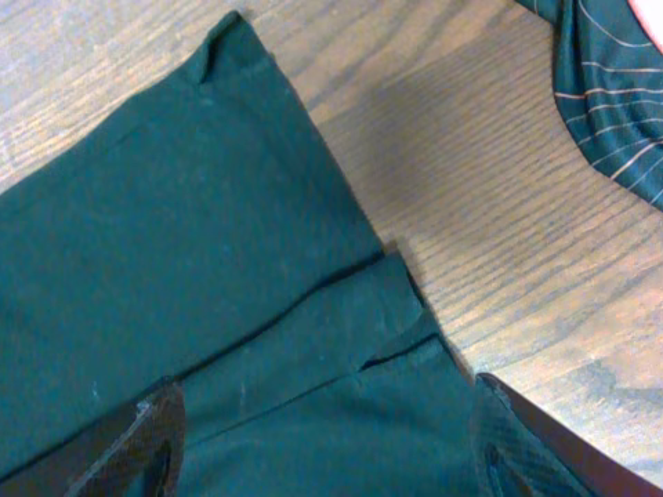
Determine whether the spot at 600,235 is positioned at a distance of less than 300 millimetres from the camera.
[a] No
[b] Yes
b
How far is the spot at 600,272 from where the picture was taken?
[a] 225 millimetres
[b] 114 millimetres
a
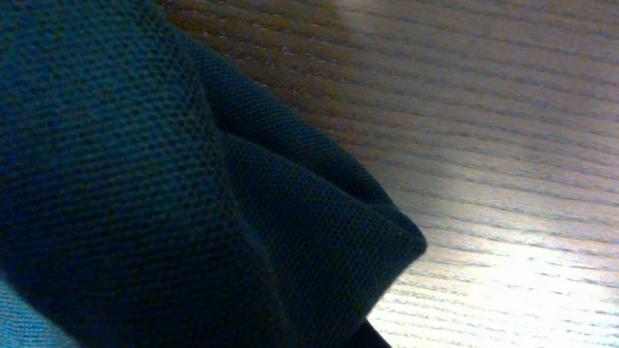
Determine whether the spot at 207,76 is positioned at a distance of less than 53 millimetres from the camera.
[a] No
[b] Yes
a
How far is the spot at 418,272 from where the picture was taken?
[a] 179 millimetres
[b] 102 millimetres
b
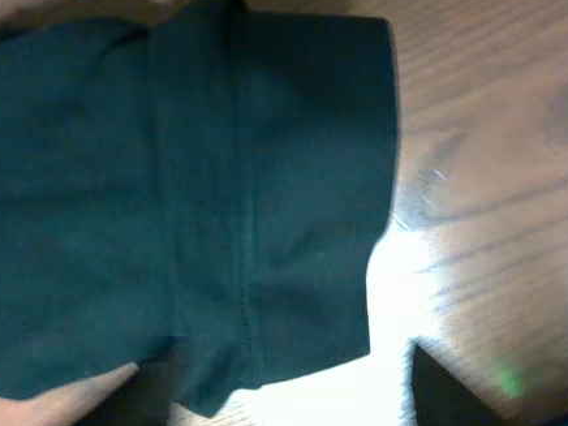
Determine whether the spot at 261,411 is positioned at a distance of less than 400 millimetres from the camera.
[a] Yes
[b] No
a
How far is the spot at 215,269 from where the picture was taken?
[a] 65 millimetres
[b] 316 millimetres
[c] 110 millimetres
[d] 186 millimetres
d
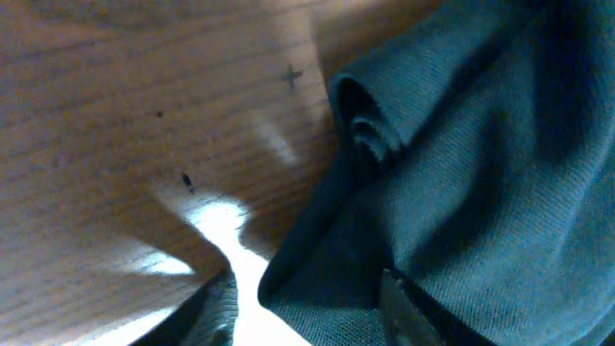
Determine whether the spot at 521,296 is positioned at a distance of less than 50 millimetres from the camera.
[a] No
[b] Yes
a
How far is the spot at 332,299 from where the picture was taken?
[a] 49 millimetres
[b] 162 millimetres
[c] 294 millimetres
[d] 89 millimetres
d
